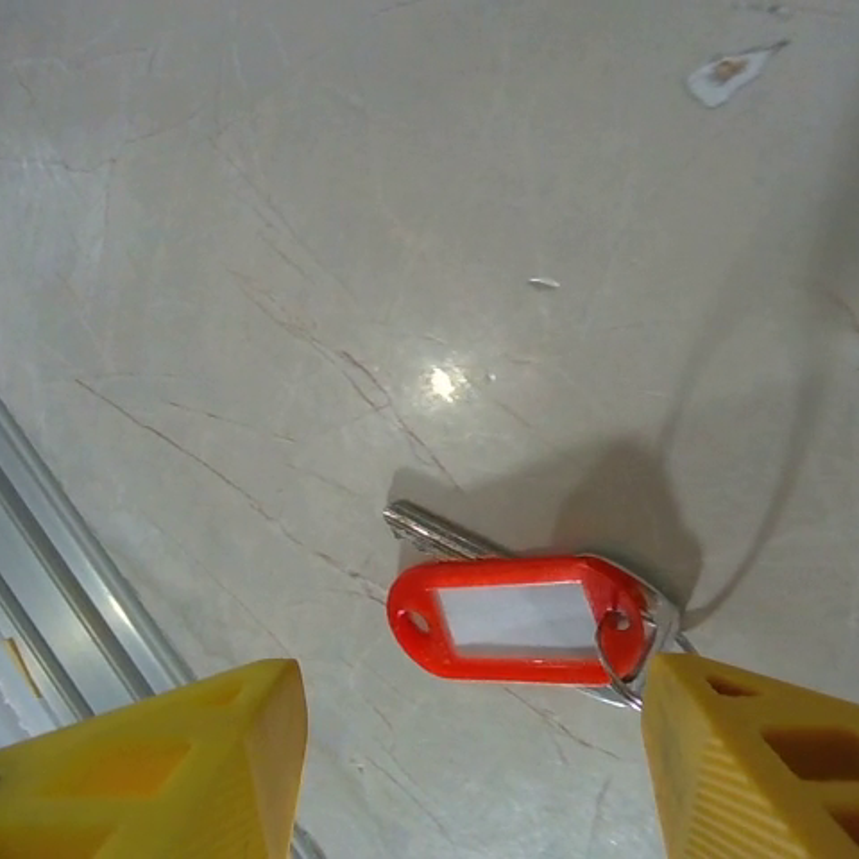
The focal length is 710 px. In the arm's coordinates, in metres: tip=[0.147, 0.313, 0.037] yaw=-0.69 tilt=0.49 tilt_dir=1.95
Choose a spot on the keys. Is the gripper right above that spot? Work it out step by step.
Keys: at (512, 616)
Where the gripper would land: (540, 608)
Gap right in the picture ≈ -0.005 m
Gap up in the picture ≈ -0.003 m
Picture right, in the arm's axes = (cos(yaw), sin(yaw)) = (cos(-0.69), sin(-0.69)) = (0.771, -0.637)
Picture up, in the arm's axes = (-sin(yaw), cos(yaw)) = (0.637, 0.771)
Move = gap right · picture right + gap up · picture up = -0.005 · (0.771, -0.637) + (-0.003) · (0.637, 0.771) = (-0.006, 0.001) m
Goal = tip + move = (0.147, 0.313) + (-0.006, 0.001) = (0.141, 0.314) m
Length of the move = √((-0.006)² + 0.001²) = 0.006 m
Lined up (within 0.02 m)? 0.006 < 0.02, so yes
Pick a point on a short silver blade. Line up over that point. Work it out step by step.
Short silver blade: at (432, 527)
Where the gripper would land: (540, 608)
Gap right in the picture ≈ -0.021 m
Gap up in the picture ≈ 0.010 m
Picture right, in the arm's axes = (cos(yaw), sin(yaw)) = (cos(-0.69), sin(-0.69)) = (0.771, -0.637)
Picture up, in the arm's axes = (-sin(yaw), cos(yaw)) = (0.637, 0.771)
Move = gap right · picture right + gap up · picture up = -0.021 · (0.771, -0.637) + 0.010 · (0.637, 0.771) = (-0.010, 0.021) m
Goal = tip + move = (0.147, 0.313) + (-0.010, 0.021) = (0.137, 0.334) m
Length of the move = √((-0.010)² + 0.021²) = 0.023 m
Already lined up (within 0.02 m)? 0.023 ≥ 0.02, so no
